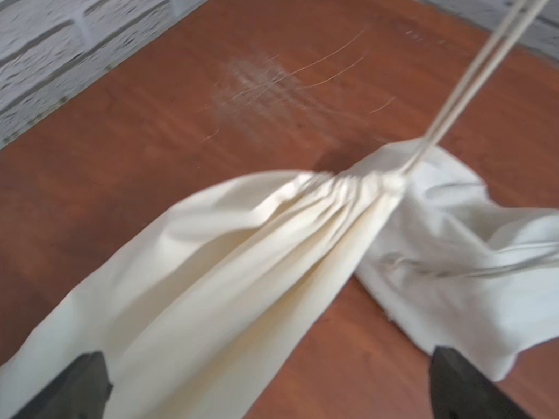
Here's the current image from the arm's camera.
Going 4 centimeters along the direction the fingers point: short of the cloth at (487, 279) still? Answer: yep
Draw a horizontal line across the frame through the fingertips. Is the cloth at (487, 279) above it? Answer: Yep.
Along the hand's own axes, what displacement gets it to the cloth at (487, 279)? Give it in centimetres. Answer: Go 13.3 centimeters right, 7.3 centimeters down and 10.3 centimeters forward.
